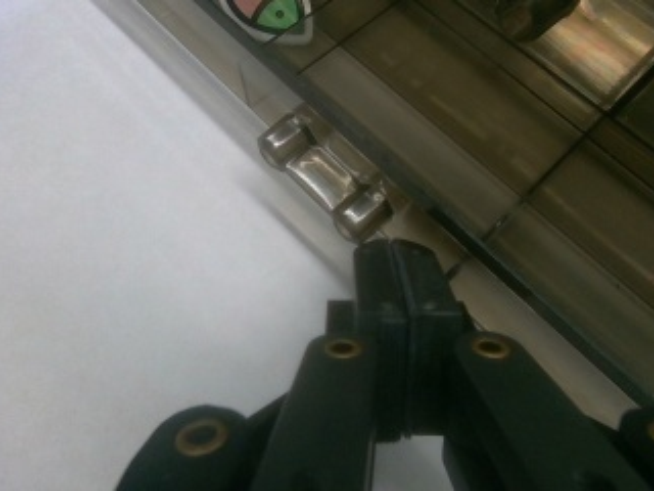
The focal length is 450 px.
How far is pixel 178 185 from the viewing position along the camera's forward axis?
0.406ft

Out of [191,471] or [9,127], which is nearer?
[191,471]

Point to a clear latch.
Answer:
[323, 176]

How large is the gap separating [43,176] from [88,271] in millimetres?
31

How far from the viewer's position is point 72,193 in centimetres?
12.2

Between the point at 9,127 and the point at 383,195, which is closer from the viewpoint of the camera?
the point at 383,195

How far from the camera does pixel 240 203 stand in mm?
122

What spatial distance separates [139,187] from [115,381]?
0.05 m

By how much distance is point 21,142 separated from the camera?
127 millimetres

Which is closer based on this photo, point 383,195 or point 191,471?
point 191,471

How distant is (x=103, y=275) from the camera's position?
0.377ft

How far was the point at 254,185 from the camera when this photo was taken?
12.4 cm

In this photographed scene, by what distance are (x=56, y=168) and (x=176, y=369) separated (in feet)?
0.22

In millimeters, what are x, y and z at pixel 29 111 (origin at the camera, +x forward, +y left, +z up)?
(131, 85, 38)

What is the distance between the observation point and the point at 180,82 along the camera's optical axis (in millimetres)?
131

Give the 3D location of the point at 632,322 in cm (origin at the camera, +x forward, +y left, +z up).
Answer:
(9.8, -7.0, -1.8)

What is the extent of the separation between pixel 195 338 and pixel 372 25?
10.5cm

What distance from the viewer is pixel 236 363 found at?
10.8cm
